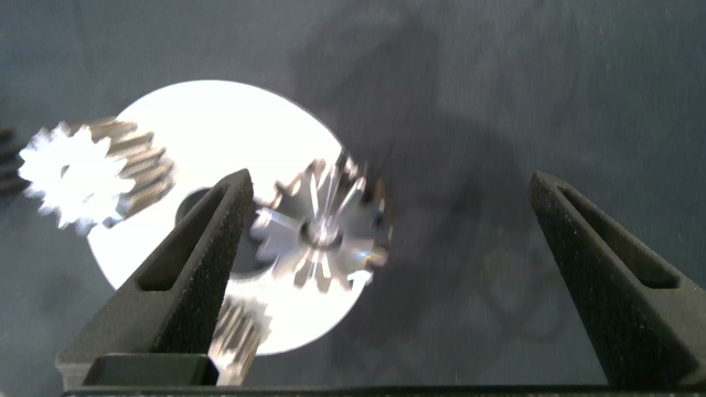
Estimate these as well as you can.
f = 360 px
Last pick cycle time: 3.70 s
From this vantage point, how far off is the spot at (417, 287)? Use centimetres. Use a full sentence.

The estimated depth of the spot at (417, 287) from the camera is 17.4 centimetres.

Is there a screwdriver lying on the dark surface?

No, there's no screwdriver in view.

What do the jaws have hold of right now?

Nothing, they're open and empty.

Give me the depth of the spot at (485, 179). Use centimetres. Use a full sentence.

From the look of it, the spot at (485, 179) is 15.4 centimetres from the camera.

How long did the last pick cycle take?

3.70 s

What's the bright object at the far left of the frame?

It's a toothed metal gear, washed out by glare.

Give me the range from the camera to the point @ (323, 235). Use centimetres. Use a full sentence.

Along the camera's viewing axis, the point @ (323, 235) is 12.5 centimetres out.

